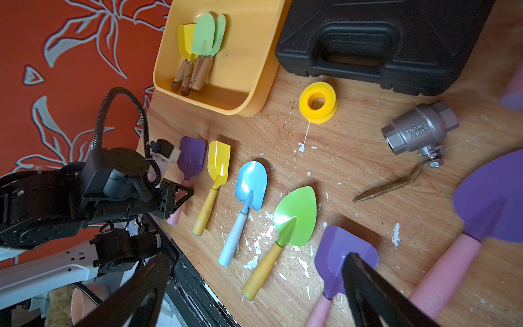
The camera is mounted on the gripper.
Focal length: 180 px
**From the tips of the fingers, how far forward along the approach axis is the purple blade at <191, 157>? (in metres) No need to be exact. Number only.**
0.37

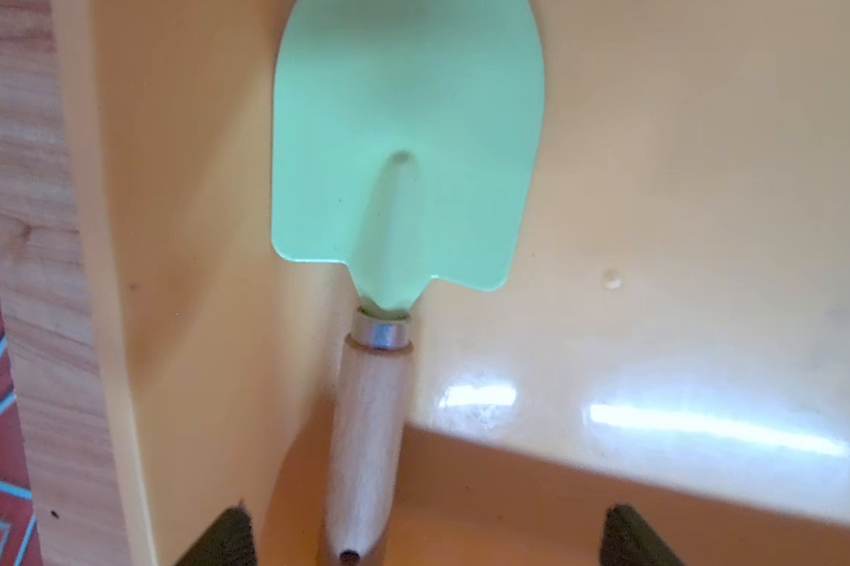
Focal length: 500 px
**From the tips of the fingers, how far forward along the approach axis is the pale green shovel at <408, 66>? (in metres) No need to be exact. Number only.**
0.07

